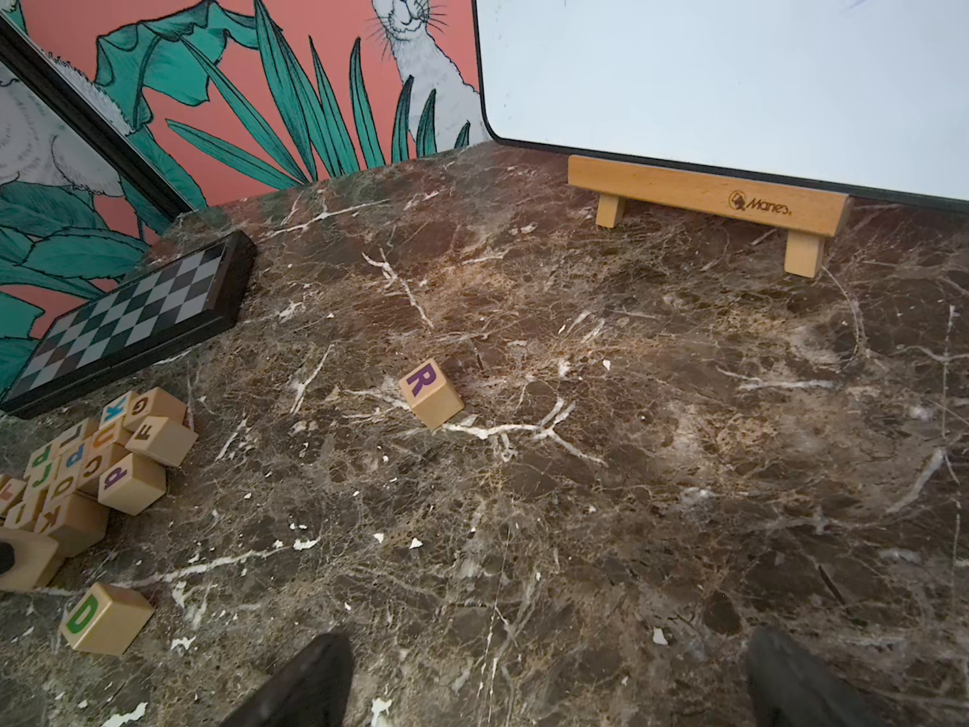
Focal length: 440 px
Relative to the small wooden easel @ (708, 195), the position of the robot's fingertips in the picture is lower.
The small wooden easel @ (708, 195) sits 10.9 inches from the gripper's fingertips.
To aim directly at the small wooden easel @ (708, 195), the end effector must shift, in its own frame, up.
